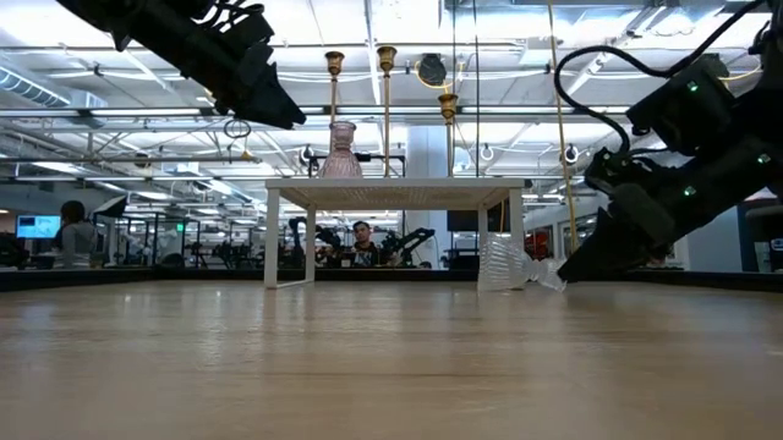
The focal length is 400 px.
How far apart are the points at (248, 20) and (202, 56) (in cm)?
7.2
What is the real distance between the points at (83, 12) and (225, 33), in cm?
14.9
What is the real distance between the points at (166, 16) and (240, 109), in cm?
13.1
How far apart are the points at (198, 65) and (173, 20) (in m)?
0.050
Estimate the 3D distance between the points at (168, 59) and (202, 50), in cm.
4.1
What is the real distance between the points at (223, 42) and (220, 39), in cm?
0.3
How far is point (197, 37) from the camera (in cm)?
44.7
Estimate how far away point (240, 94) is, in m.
0.422
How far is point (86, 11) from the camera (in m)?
0.433
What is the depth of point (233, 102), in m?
0.529
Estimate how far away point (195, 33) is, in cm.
44.6
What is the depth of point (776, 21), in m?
0.396
